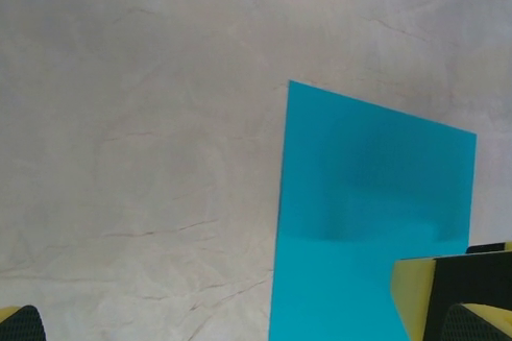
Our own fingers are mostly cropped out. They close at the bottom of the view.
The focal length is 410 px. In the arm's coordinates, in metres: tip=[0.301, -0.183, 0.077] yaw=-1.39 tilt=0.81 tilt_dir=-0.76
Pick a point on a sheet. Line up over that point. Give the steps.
Sheet: pixel (359, 234)
Going straight down, the gripper lands at: (126, 274)
Error right in the picture ≈ 0.129 m
Error up in the picture ≈ 0.000 m
Picture right, in the arm's axes = (cos(yaw), sin(yaw)) = (cos(-1.39), sin(-1.39)) = (0.180, -0.984)
Picture up, in the arm's axes = (-sin(yaw), cos(yaw)) = (0.984, 0.180)
Move = error right × picture right + error up × picture up = 0.129 × (0.180, -0.984) + 0.000 × (0.984, 0.180) = (0.023, -0.127) m
Target = tip + move = (0.301, -0.183) + (0.023, -0.127) = (0.324, -0.310) m
Length of the move = √(0.023² + (-0.127)²) = 0.129 m
Already lined up (within 0.02 m)? 0.129 ≥ 0.02, so no
